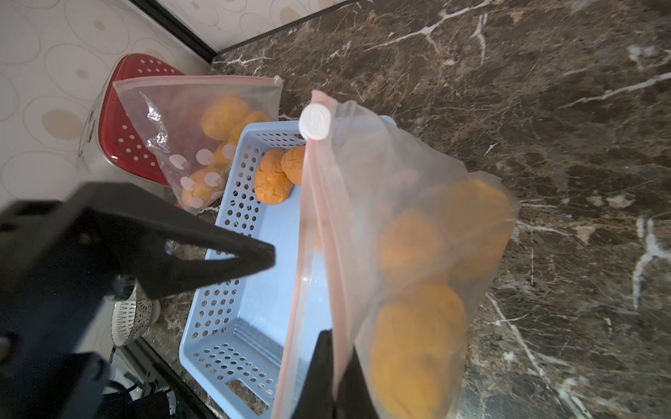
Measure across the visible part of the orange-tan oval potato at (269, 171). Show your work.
Actual span ≈ 7.5 cm
Opposite edges: (265, 154), (278, 203)
Span in pixels = √((278 − 265)² + (203 − 154)²) = 51 px
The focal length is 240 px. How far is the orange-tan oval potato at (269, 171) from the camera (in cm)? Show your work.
Depth = focal length × actual span ÷ span in pixels = 240 × 7.5 ÷ 51 = 35.3 cm
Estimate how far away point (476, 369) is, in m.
0.229
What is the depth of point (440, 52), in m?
0.319
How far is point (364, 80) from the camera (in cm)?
37.5
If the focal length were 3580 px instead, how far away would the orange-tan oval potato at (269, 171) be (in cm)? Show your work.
Depth = focal length × actual span ÷ span in pixels = 3580 × 7.5 ÷ 51 = 526.5 cm
